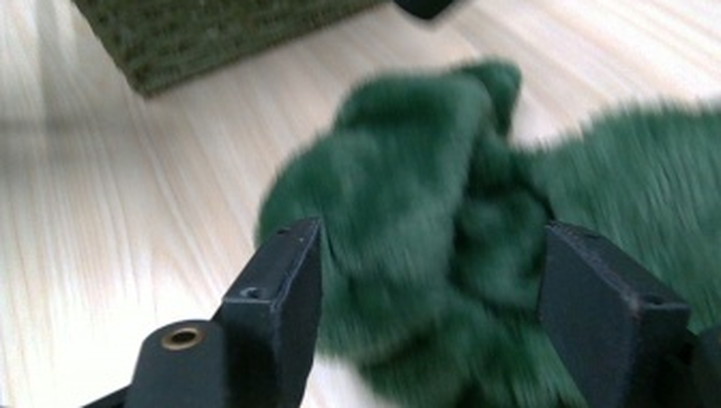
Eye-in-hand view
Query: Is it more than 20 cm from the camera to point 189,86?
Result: Yes
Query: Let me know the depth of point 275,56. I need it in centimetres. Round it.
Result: 29 cm
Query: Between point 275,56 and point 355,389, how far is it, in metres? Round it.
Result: 0.21 m
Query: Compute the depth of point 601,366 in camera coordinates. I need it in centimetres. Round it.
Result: 7 cm
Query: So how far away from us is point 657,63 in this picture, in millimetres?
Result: 234 mm
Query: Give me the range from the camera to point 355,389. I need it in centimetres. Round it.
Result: 16 cm
